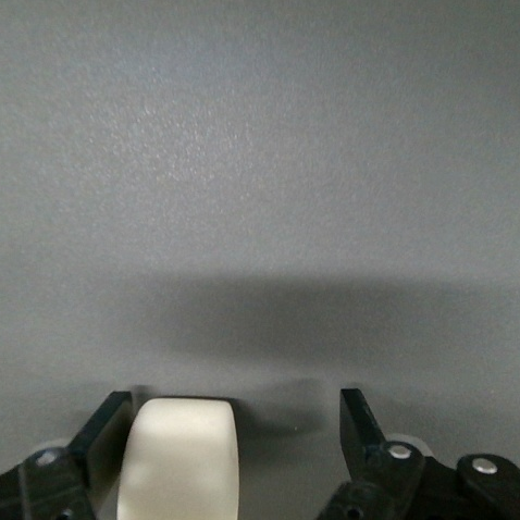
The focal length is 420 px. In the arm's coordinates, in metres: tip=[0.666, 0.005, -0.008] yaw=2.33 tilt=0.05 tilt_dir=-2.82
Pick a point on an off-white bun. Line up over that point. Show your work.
Off-white bun: at (183, 455)
Going straight down, the gripper lands at: (238, 422)
Gap right in the picture ~ -0.015 m
Gap up in the picture ~ 0.005 m (measured in the arm's xy plane; from this camera angle, the point appears below the landing spot)
Picture right, in the arm's axes = (cos(yaw), sin(yaw)) = (cos(2.33), sin(2.33)) = (-0.688, 0.725)
Picture up, in the arm's axes = (-sin(yaw), cos(yaw)) = (-0.725, -0.688)
Move = gap right * picture right + gap up * picture up = -0.015 * (-0.688, 0.725) + 0.005 * (-0.725, -0.688) = (0.007, -0.014) m
New position = tip + move = (0.666, 0.005) + (0.007, -0.014) = (0.673, -0.009) m
Length of the move = sqrt(0.007**2 + (-0.014)**2) = 0.016 m
Lined up to begin with (within 0.02 m)? 0.016 < 0.02, so yes
